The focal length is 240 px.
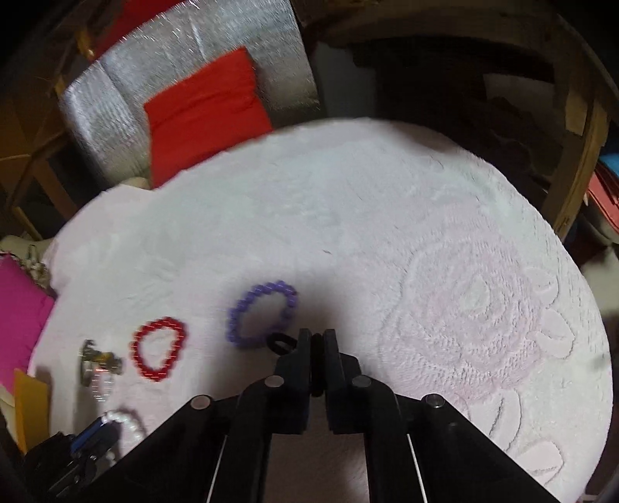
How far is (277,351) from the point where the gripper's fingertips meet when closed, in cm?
3.7

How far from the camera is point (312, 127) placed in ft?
1.332

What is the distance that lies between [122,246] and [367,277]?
0.421 meters

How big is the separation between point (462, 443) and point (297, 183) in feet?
0.939

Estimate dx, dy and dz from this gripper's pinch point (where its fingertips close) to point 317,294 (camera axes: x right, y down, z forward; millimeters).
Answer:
(2, -21, 46)

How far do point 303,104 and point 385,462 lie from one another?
3.062 feet

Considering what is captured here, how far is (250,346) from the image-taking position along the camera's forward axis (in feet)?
0.533

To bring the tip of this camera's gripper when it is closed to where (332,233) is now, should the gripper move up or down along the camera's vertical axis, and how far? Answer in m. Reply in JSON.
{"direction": "up", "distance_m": 0.072}

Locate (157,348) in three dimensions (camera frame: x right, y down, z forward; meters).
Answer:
(-0.140, 0.068, 0.173)

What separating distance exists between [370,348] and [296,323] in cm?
5.5

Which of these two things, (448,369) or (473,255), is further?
(473,255)

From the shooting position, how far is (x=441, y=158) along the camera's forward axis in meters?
0.253

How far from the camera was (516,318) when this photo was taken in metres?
0.123

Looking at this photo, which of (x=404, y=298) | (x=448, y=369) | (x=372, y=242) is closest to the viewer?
(x=448, y=369)

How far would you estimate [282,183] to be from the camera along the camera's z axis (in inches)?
11.08

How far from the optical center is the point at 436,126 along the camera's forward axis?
1.772 feet

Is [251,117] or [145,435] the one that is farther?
[251,117]

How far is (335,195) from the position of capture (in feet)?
0.794

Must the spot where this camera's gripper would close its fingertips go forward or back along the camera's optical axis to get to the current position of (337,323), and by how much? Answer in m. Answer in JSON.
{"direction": "forward", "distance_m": 0.030}

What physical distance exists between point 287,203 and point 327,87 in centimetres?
72.2

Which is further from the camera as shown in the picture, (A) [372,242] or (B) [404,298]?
(A) [372,242]

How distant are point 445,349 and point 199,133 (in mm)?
730

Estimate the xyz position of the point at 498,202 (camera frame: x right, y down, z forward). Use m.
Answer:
(0.198, -0.075, 0.189)

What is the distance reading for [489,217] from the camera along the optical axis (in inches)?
7.08

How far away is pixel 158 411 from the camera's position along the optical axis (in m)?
0.138

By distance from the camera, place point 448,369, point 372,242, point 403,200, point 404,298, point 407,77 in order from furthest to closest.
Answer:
point 407,77
point 403,200
point 372,242
point 404,298
point 448,369

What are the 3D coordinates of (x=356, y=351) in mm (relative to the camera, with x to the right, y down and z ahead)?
(28, 50, 145)
